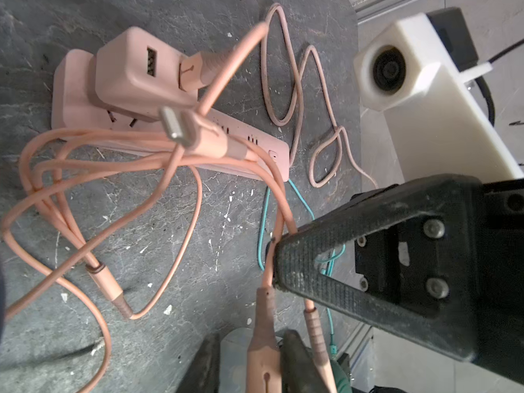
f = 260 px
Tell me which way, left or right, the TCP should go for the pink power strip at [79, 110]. Left
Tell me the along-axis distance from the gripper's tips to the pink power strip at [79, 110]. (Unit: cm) 8.2 cm
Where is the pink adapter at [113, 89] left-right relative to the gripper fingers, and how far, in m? Left 0.066 m
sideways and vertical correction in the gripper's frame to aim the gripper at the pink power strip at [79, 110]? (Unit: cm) Left 9.1 cm and up 6.6 cm
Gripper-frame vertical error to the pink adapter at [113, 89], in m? Up 0.076 m
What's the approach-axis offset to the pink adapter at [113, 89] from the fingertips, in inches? 2.8 in
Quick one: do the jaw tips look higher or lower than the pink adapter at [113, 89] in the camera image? Lower
